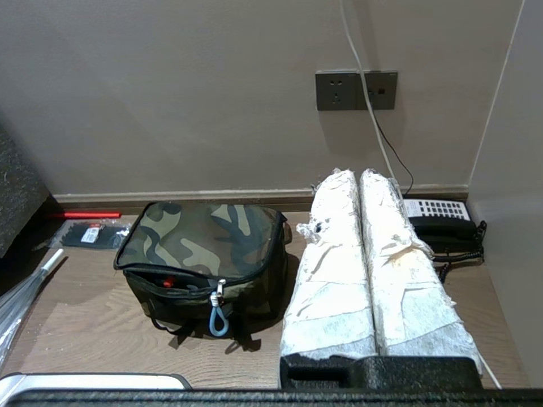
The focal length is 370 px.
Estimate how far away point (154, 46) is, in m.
0.73
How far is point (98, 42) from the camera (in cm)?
72.7
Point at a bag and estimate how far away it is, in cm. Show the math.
Pixel: (202, 253)
Edges: (113, 265), (285, 273)
Size in the image = sqrt((285 - 113)**2 + (273 - 265)**2) = 172 px
True size ~ 34.2 cm
Depth = focal length * true size / size in the image = 370 * 34.2 / 172 = 73.6 cm
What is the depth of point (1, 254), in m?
0.84
